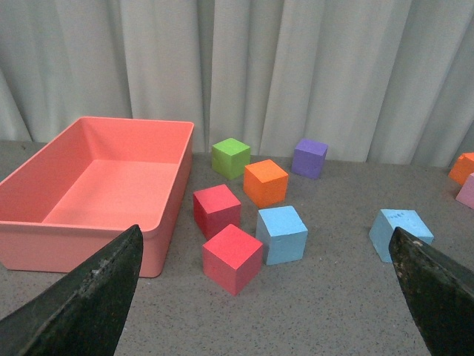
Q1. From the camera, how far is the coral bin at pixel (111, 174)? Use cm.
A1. 62.5 cm

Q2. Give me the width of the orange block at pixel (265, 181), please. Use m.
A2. 0.093 m

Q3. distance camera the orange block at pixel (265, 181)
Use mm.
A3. 532 mm

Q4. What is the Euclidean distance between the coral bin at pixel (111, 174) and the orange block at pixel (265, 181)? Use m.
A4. 0.331 m

